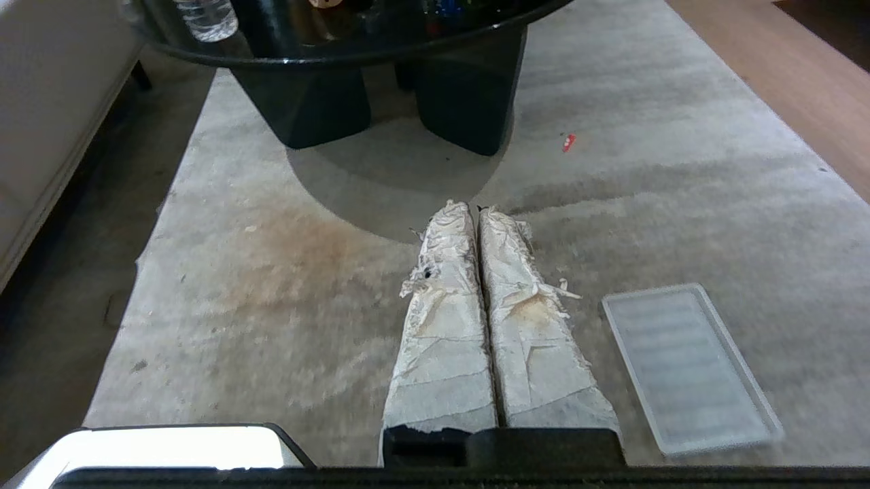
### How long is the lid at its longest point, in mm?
~274 mm.

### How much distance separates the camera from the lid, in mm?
~708 mm.

